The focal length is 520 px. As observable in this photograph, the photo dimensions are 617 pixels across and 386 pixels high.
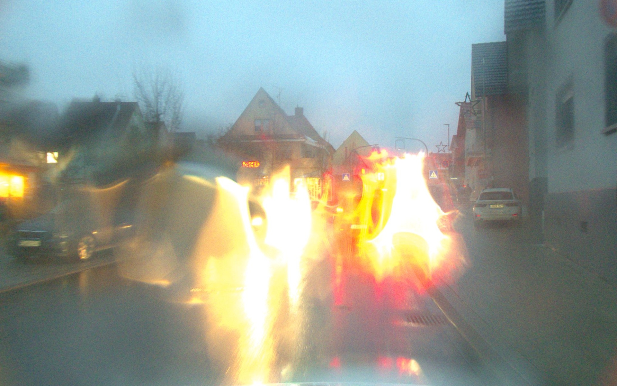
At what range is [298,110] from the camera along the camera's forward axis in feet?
239

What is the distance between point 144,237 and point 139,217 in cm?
72

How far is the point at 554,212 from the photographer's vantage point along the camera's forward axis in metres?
12.2

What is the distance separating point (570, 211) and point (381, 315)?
5.84m

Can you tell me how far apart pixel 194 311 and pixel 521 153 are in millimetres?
27731

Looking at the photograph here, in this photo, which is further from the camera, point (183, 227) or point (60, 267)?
point (183, 227)

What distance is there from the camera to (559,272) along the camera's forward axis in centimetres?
889

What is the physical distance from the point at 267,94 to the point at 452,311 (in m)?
56.2

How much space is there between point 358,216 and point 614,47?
10.3 m

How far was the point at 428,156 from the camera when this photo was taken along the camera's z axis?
45.3 meters

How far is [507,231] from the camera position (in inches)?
738

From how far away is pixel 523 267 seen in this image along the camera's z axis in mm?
9586

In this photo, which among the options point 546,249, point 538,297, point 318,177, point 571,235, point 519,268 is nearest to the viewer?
point 538,297

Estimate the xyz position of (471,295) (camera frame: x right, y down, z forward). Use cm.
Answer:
(228, 146, 750)

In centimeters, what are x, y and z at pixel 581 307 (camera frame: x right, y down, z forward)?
(329, 138, 638)

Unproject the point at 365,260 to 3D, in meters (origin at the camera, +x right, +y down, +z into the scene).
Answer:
(1.55, 2.02, 15.62)

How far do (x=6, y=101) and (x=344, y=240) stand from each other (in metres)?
33.2

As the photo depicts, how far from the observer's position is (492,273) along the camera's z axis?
931 cm

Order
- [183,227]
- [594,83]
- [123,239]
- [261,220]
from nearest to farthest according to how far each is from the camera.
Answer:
[594,83]
[123,239]
[261,220]
[183,227]

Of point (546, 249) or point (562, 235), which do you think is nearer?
point (562, 235)

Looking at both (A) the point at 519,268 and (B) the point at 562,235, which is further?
(B) the point at 562,235

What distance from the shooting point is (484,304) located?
22.7 feet

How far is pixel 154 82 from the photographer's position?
16964 millimetres
